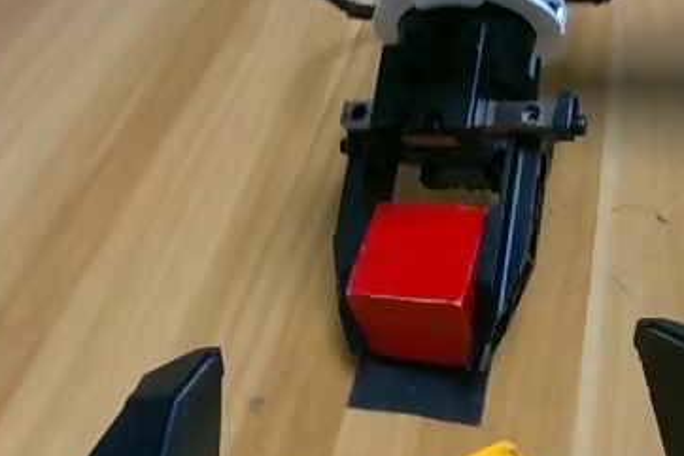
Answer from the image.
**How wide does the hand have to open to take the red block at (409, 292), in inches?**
1.7 inches.

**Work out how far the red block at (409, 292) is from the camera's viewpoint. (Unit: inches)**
9.8 inches.

